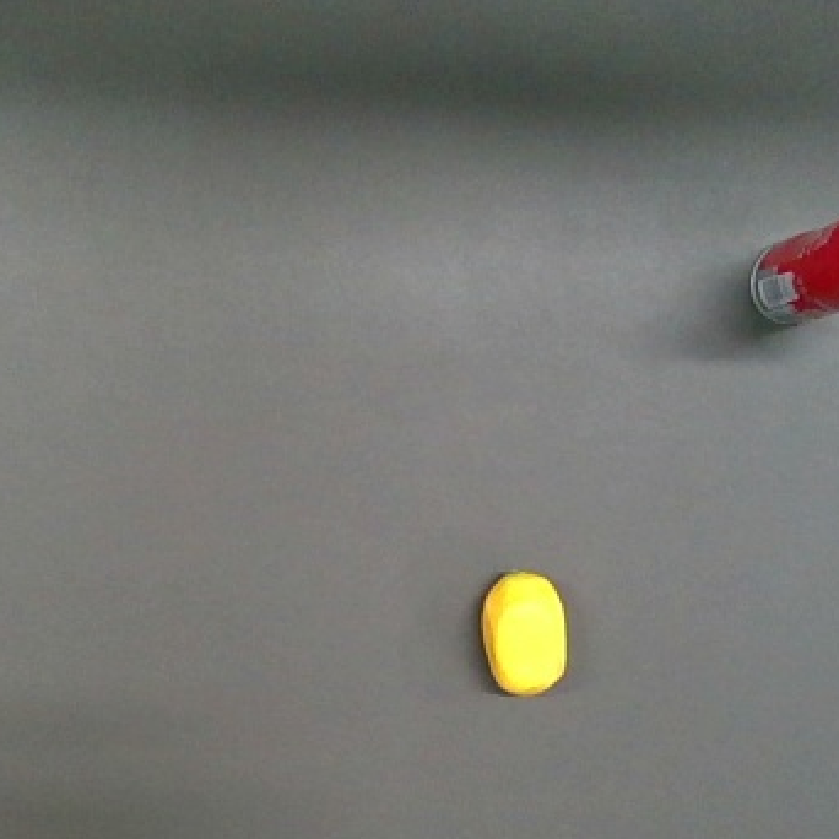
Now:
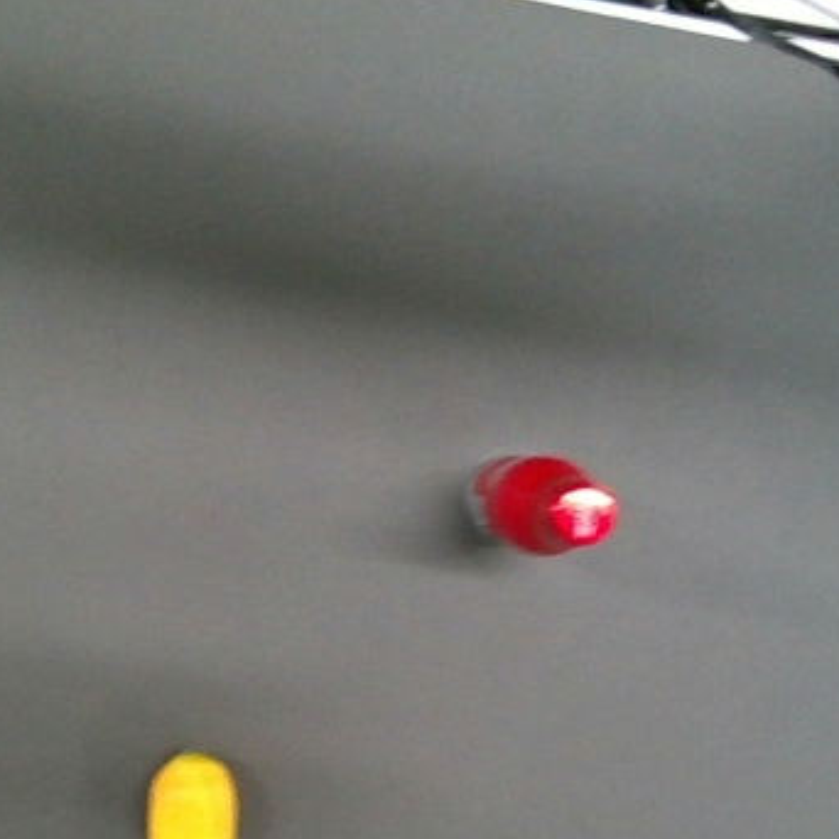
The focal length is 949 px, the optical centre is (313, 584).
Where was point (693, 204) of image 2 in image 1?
out of view
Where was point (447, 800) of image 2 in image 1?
[758, 586]
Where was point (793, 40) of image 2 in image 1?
out of view
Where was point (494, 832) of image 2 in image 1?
[806, 611]
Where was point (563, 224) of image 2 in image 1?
out of view
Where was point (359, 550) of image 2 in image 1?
[651, 353]
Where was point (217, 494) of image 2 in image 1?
[508, 318]
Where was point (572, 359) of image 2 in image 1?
out of view
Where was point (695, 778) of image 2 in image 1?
out of view
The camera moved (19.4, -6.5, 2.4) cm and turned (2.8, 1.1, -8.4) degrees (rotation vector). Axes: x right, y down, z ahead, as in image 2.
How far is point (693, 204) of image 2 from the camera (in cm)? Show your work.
Match in image 1: out of view, so can't triangulate
Estimated depth ≈ 56.6 cm
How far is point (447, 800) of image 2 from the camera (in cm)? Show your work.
Match in image 1: (758, 586)
Lens distortion: small
With the camera's turn undone = (758, 586) rotated by (-2.8, -1.1, 8.4) degrees = (729, 695)
Shift in x = 729 - 447 = 282 px
Pixels from centre = 729 - 313 = 416 px
Depth = (focal length * move right - pixels from centre * move ahead) / shift = (949 * 19.4 - 416 * 2.4) / 282 = (18410.6 - 998.4) / 282 = 17412.2 / 282 = 61.7 cm
